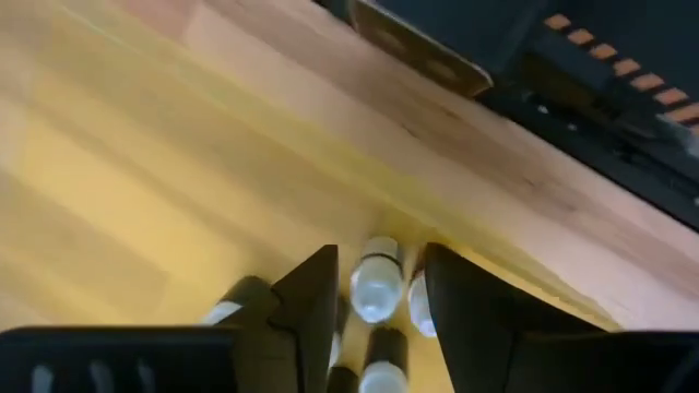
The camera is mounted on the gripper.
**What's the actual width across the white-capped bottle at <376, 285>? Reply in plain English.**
roughly 18 mm

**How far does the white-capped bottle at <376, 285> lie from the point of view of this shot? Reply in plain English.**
About 115 mm from the camera.

